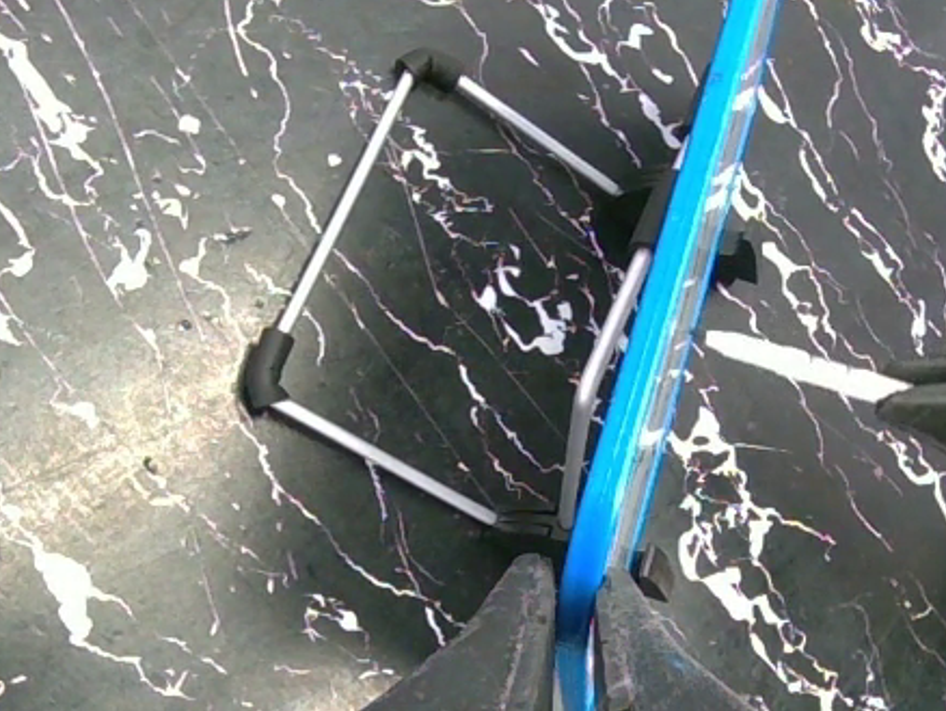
<question>Is the fingertip distance to the white marker shorter than 20 inches? Write 1 for yes and 0 for no.</question>
<answer>1</answer>
